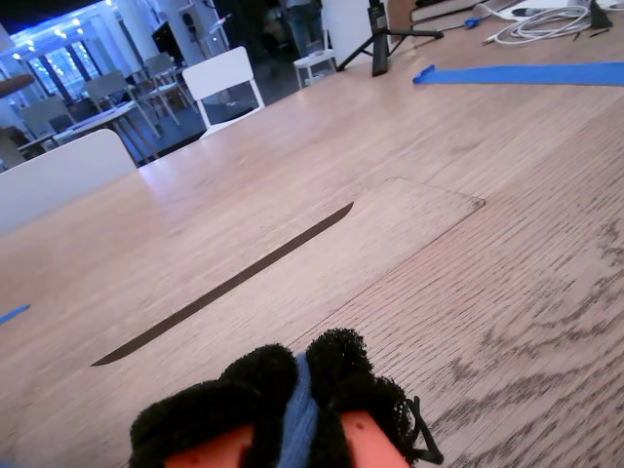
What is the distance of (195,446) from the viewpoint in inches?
2.93

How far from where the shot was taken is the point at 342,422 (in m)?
0.08

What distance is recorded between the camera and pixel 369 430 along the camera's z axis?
3.10 inches

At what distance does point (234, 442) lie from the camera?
0.08 metres

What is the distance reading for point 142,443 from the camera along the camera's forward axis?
7.3 cm

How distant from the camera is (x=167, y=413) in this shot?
7.6 centimetres

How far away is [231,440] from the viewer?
0.251 feet

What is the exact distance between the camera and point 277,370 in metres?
0.09

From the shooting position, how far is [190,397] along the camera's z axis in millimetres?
79
